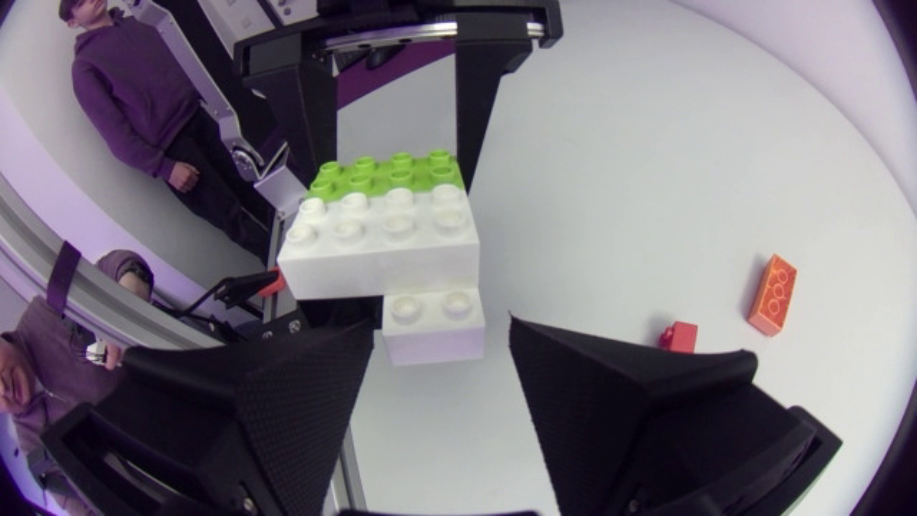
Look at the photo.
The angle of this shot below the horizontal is 54 deg.
